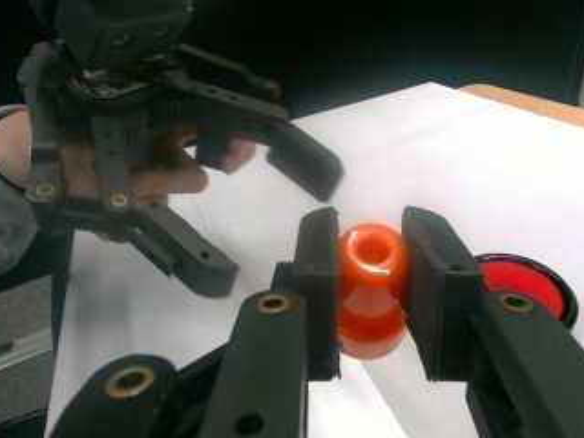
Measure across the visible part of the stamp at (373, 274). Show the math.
Actual size ≈ 3.4 cm
Edges: (372, 358), (375, 223)
Size in the image = sqrt((375 - 372)^2 + (358 - 223)^2) = 135 px
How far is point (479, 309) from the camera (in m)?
0.071
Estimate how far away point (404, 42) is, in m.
0.913
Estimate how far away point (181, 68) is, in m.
0.186
